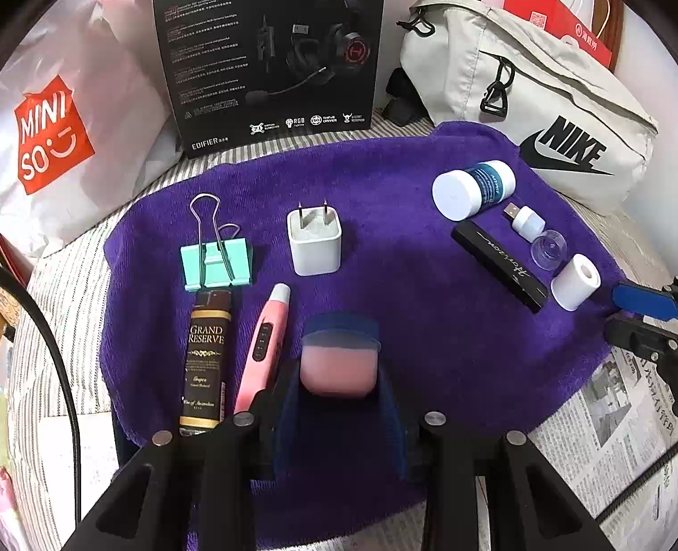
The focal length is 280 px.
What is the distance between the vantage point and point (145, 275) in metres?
0.133

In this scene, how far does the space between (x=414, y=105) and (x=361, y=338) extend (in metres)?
0.323

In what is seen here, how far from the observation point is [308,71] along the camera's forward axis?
0.703ft

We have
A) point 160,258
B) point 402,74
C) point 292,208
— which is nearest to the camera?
point 160,258

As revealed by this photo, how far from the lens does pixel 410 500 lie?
87 millimetres

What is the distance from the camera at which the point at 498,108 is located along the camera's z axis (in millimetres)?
199

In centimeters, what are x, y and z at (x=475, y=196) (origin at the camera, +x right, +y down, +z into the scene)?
(9.2, -5.5, 16.6)

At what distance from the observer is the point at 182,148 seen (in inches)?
9.52

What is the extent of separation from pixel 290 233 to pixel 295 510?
133mm

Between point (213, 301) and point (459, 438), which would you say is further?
point (213, 301)

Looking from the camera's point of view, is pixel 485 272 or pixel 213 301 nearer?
pixel 213 301

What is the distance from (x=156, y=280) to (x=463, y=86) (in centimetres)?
30.9

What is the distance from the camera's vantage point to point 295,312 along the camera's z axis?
14.2 cm

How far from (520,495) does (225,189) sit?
0.210 meters

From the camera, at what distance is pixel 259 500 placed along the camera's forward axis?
0.284 ft

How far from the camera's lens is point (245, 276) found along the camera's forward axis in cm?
14.8

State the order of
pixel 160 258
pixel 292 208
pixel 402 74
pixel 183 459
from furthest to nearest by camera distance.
pixel 402 74 > pixel 292 208 > pixel 160 258 > pixel 183 459

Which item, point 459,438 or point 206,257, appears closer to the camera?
point 459,438

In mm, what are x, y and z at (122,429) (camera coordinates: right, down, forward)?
(-92, 62, 75)

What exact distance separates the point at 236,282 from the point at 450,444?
0.130m

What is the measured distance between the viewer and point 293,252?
0.471 ft

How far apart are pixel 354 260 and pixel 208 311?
8.8 cm

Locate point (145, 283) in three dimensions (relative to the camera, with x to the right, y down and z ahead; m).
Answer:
(-0.111, 0.003, 0.131)
